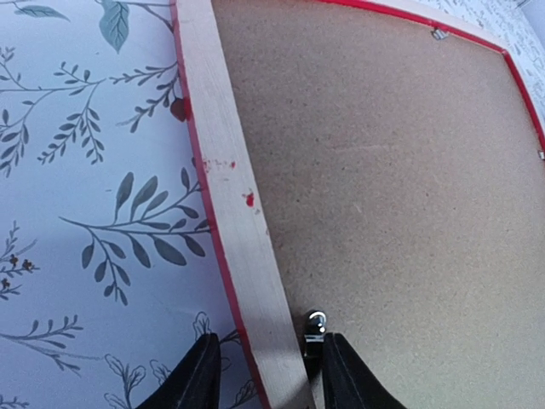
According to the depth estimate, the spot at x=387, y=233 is 125 mm from the camera.
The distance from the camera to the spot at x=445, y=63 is 172 mm.
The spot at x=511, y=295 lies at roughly 149 mm from the camera.
